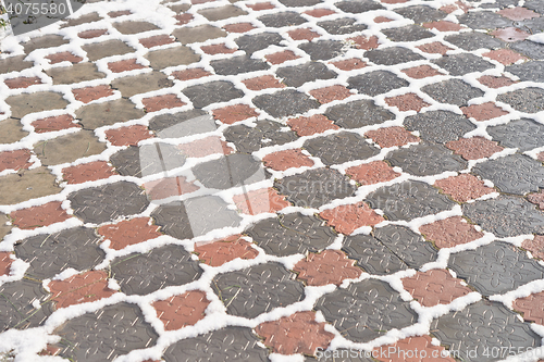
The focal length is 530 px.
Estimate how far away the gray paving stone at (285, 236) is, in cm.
219.7
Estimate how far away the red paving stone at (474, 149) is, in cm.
270.7
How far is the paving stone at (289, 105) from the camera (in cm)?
305.3
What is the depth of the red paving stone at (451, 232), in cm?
220.5
